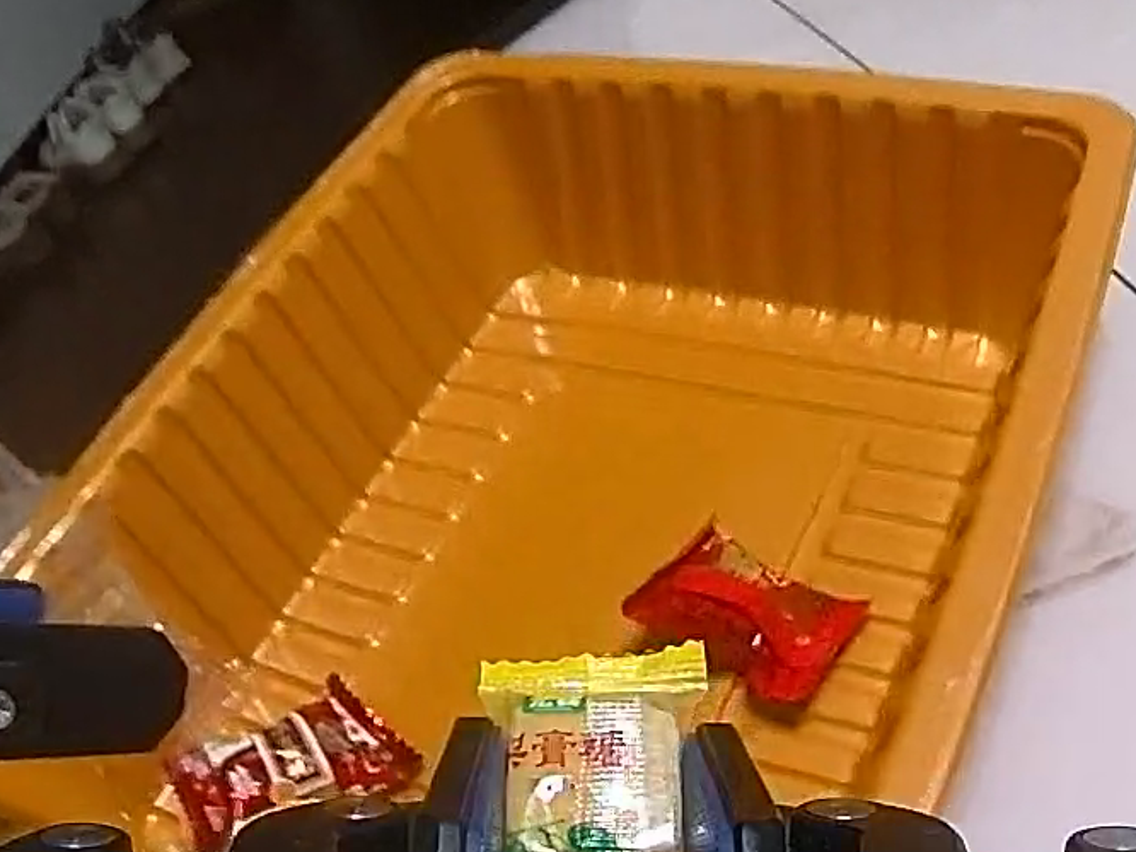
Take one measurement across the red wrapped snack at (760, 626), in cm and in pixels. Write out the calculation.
True span ≈ 4.6 cm
Endpoints: (658, 567), (833, 669)
Span in the image = √((833 − 658)² + (669 − 567)²) = 203 px
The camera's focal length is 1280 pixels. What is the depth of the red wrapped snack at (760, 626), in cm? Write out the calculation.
Distance = focal length × true span ÷ span in the image = 1280 × 4.6 ÷ 203 = 29.0 cm
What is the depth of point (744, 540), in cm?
31.6
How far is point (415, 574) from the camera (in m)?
0.33
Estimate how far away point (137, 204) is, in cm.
208.4
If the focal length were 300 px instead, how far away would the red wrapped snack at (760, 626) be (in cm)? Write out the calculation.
Distance = focal length × true span ÷ span in the image = 300 × 4.6 ÷ 203 = 6.8 cm
